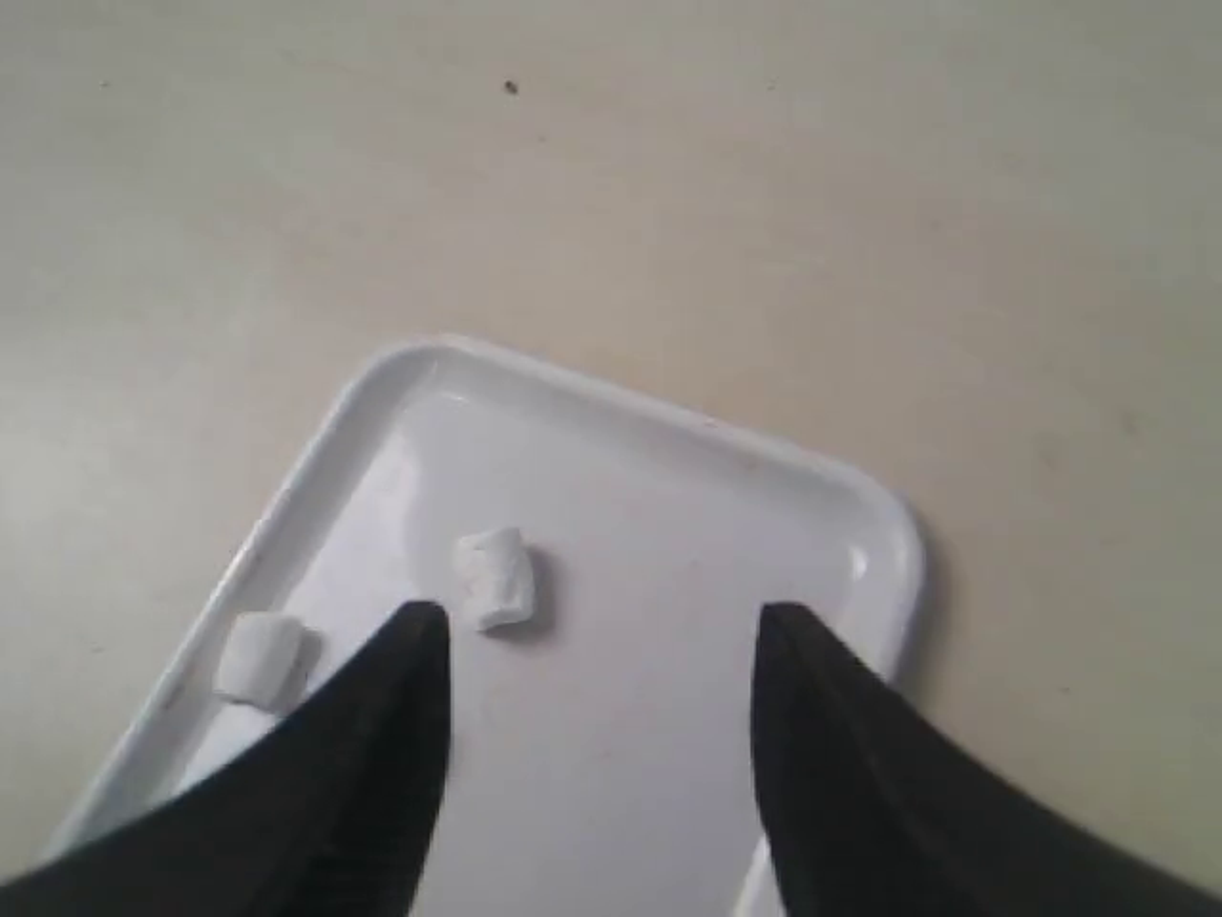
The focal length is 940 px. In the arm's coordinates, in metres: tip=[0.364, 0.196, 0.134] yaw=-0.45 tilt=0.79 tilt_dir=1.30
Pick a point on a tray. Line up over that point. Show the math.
Tray: at (600, 797)
Where the gripper would land: (691, 759)
Offset right in the image ≈ -0.024 m
Offset up in the image ≈ -0.010 m
Image right, in the arm's axes = (cos(yaw), sin(yaw)) = (cos(-0.45), sin(-0.45)) = (0.900, -0.435)
Image up, in the arm's axes = (-sin(yaw), cos(yaw)) = (0.435, 0.900)
Move = offset right × image right + offset up × image up = -0.024 × (0.900, -0.435) + (-0.010) × (0.435, 0.900) = (-0.026, 0.001) m
Target = tip + move = (0.364, 0.196) + (-0.026, 0.001) = (0.338, 0.197) m
Distance to move = √((-0.026)² + 0.001²) = 0.026 m
Lined up before the move (within 0.02 m)? 0.026 ≥ 0.02, so no
